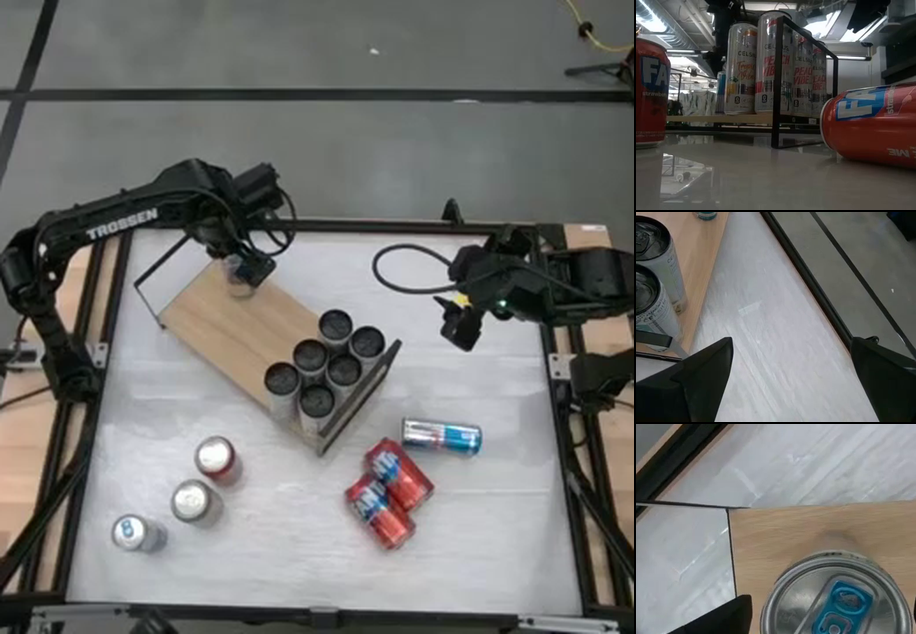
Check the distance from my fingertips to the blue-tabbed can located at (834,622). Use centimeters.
2.2 cm
